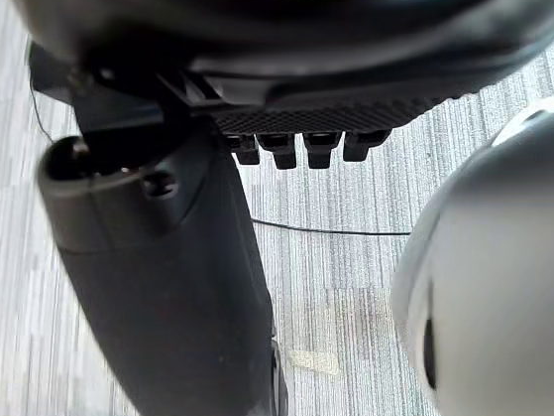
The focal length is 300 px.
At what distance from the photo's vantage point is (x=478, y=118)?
571 mm

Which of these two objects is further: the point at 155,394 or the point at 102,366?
the point at 102,366

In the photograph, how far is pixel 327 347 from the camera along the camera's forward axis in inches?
24.25

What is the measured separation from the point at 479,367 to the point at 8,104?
1645mm

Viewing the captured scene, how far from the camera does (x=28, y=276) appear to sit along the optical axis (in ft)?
3.325

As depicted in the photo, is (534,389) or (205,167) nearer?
(205,167)

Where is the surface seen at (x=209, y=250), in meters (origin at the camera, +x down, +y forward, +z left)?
(0.008, 0.060, 0.013)

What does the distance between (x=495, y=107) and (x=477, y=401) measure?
0.629m

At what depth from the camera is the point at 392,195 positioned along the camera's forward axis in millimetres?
608

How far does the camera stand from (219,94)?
0.203ft

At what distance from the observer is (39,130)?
109.2 cm

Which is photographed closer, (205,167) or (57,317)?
(205,167)

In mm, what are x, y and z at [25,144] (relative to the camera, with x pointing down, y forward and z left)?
(-232, 1118, 920)

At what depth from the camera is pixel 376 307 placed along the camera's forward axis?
588mm

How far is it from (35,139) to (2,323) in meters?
0.650

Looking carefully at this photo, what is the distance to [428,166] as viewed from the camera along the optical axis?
1.931ft

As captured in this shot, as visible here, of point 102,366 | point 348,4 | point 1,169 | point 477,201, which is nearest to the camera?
point 348,4

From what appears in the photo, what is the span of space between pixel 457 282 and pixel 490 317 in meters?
0.022

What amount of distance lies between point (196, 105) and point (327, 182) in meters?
0.621

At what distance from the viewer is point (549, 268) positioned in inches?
3.79

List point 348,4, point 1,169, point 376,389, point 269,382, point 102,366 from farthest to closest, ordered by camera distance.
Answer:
point 1,169, point 102,366, point 376,389, point 269,382, point 348,4

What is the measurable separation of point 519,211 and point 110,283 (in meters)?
0.136

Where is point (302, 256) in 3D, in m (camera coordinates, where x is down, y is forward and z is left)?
(0.110, 0.668, -0.059)
